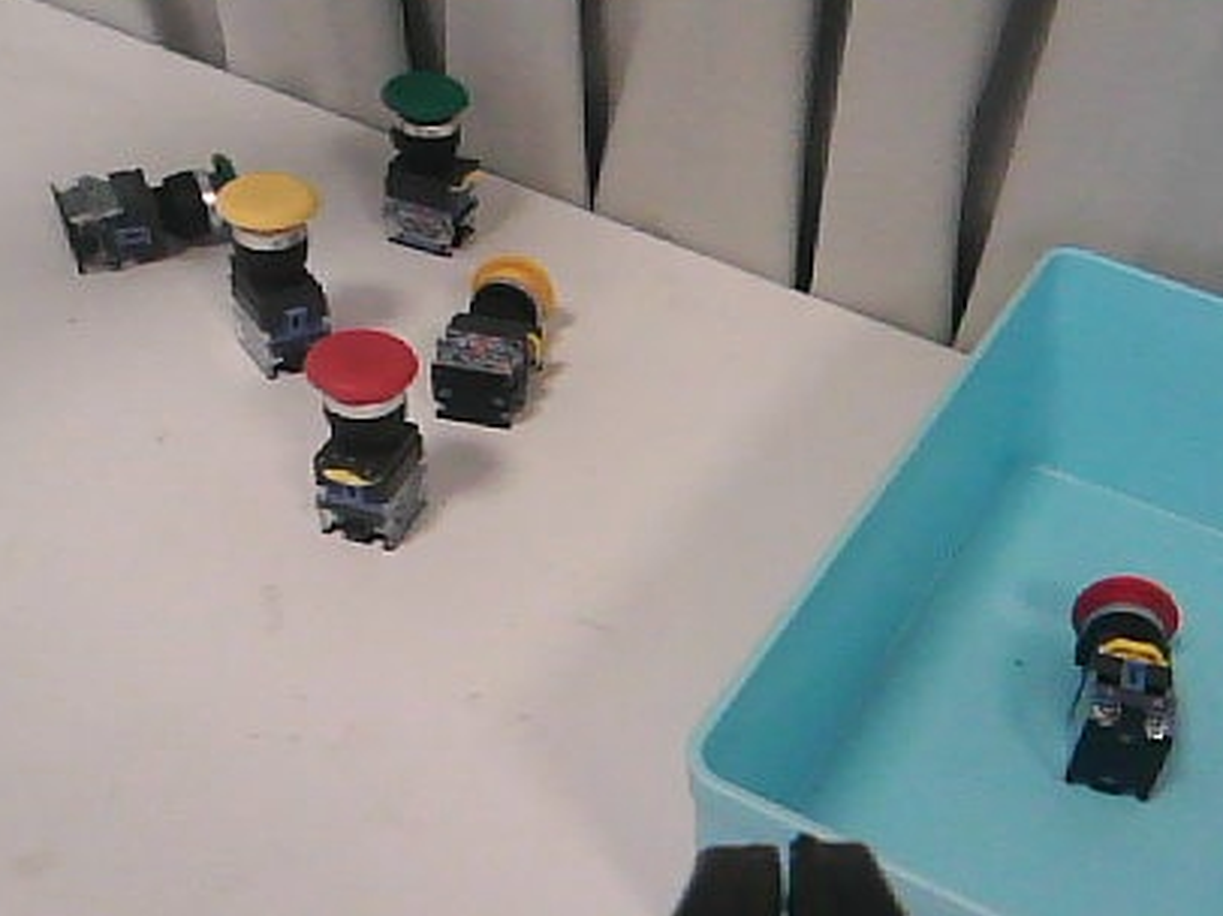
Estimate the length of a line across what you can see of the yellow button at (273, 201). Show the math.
Real size ≈ 3.7 cm
Edge pixels: (218, 201), (317, 201)
Size in pixels = 317 - 218 = 99 px
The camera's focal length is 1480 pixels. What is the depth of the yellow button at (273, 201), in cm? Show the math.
Depth = focal length × real size / size in pixels = 1480 × 3.7 / 99 = 55.3 cm
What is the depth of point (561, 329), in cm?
67.4
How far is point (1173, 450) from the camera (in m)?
0.609
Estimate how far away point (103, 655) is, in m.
0.508
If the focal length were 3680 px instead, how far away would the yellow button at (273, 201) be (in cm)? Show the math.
Depth = focal length × real size / size in pixels = 3680 × 3.7 / 99 = 137.5 cm
